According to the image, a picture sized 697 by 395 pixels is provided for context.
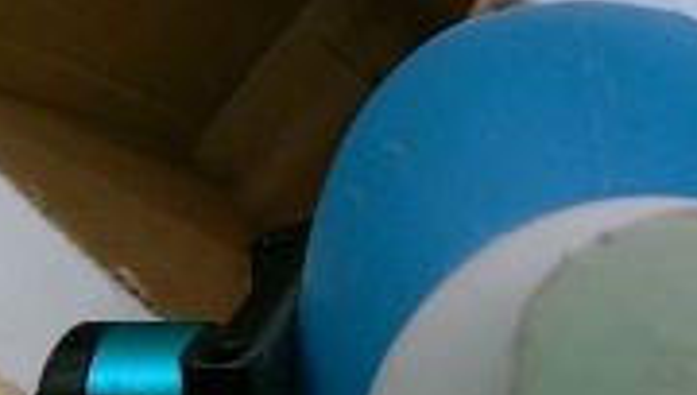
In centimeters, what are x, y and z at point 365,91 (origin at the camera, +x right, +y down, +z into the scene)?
(0.8, -4.3, 34.8)

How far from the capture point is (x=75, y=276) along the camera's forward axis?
0.36m

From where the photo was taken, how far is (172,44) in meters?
0.29

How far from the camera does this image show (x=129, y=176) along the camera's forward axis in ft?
0.85

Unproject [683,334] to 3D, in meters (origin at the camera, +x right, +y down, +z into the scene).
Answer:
(0.023, 0.009, 0.054)

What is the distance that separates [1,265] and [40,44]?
0.16 meters

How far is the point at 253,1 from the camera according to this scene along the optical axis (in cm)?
31.2

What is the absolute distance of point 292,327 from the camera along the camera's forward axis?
0.09 metres

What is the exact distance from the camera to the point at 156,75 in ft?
0.97

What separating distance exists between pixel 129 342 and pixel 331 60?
0.27m

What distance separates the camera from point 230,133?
0.35 meters

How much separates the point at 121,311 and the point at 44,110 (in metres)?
0.12

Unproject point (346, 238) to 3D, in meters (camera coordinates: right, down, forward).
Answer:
(0.000, 0.004, 0.084)

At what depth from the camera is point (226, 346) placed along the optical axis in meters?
0.08

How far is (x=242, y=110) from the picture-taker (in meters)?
0.35
